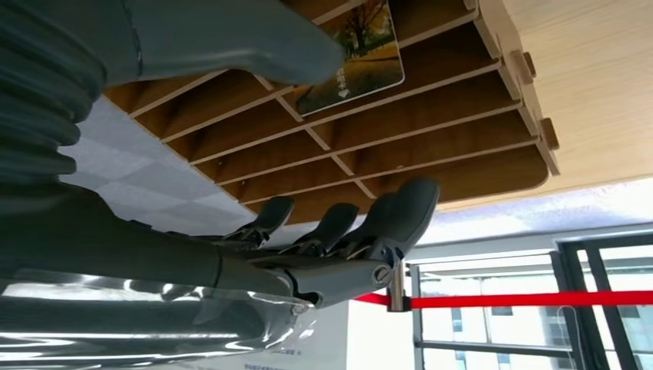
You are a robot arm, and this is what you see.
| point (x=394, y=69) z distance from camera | 172 millimetres |
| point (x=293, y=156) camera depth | 263 millimetres |
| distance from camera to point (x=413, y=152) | 243 millimetres |
